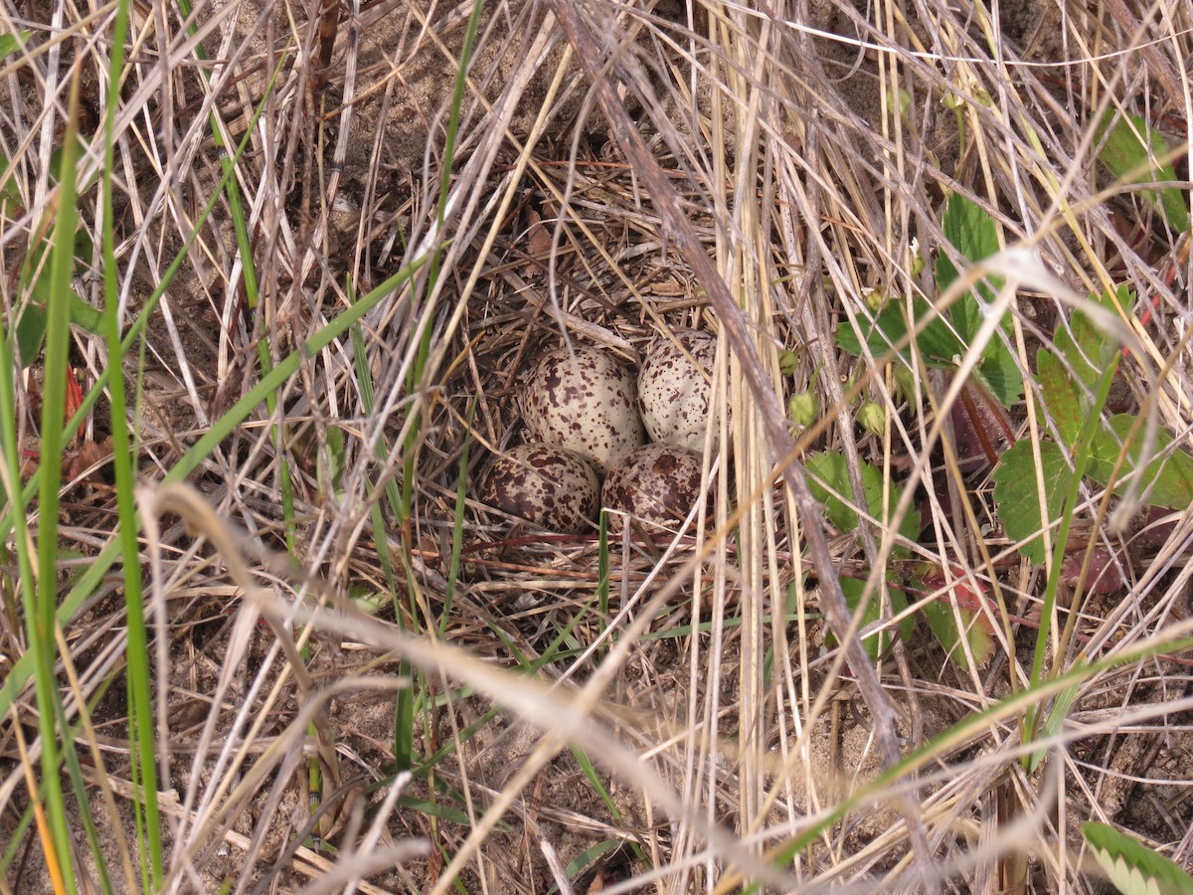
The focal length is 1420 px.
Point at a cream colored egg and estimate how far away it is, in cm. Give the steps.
Position in the image: (584, 405)
Edge pixels: (535, 365), (637, 447)
Apparent size = sqrt((637 - 535)**2 + (447 - 365)**2) = 131 px
Actual size ~ 2.9 cm
Distance from the camera = focal length * actual size / apparent size = 1420 * 2.9 / 131 = 31.4 cm
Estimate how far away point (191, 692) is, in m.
0.248
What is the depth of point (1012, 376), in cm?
24.7
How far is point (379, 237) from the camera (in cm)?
29.7
